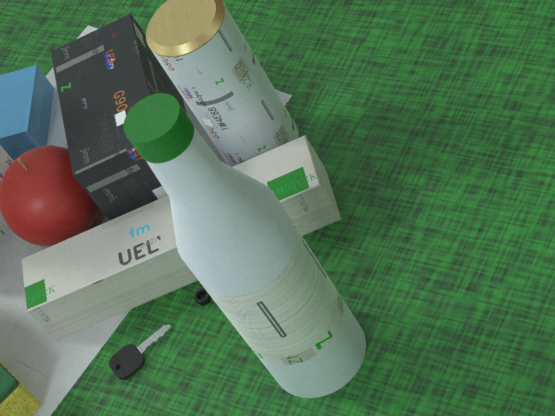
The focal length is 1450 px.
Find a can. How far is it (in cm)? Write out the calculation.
Location: (219, 78)
Endpoints: (184, 97), (254, 56)
Span in the image = sqrt((254 - 184)^2 + (97 - 56)^2) = 81 px
Physical span ≈ 5.1 cm
Distance = focal length * physical span / span in the image = 1450 * 5.1 / 81 = 91.3 cm
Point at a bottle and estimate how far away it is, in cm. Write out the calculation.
Location: (249, 256)
Endpoints: (194, 274), (286, 213)
Span in the image = sqrt((286 - 194)^2 + (274 - 213)^2) = 110 px
Physical span ≈ 5.8 cm
Distance = focal length * physical span / span in the image = 1450 * 5.8 / 110 = 76.5 cm
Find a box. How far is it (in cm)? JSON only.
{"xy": [147, 250], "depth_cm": 91.4}
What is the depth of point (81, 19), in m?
1.14
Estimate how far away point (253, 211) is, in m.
0.74
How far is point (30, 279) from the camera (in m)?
0.94
